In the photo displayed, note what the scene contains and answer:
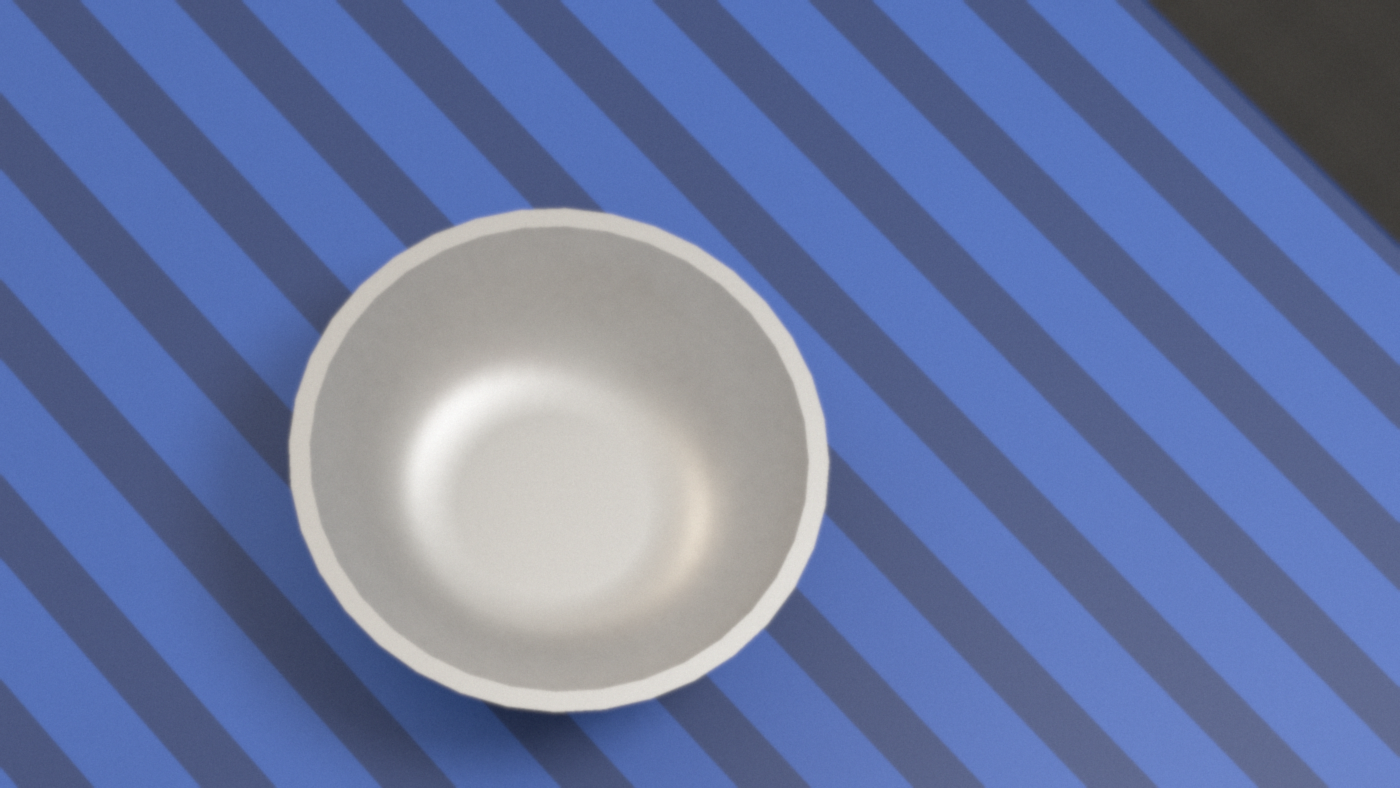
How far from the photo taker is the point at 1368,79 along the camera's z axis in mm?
1605

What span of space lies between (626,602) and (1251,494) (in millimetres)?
103

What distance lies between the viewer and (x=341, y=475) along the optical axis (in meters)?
0.49

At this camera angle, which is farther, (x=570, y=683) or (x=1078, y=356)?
(x=1078, y=356)

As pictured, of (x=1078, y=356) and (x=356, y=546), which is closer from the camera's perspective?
(x=356, y=546)

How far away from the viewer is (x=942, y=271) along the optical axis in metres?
0.53

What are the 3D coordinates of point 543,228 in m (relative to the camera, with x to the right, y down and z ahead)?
(-0.024, -0.025, 0.502)

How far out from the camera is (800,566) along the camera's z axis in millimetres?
484

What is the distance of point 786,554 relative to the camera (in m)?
0.49

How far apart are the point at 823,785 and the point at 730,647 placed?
34 mm

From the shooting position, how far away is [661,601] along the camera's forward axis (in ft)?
1.65

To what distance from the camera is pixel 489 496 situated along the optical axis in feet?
1.67

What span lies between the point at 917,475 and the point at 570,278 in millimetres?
64

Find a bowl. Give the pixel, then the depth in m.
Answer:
(558,460), 0.511 m

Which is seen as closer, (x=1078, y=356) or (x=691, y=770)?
(x=691, y=770)

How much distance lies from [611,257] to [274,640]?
78 millimetres

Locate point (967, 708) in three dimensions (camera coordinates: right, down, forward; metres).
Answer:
(0.041, 0.049, 0.506)

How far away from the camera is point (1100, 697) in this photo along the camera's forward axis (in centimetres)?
50.9
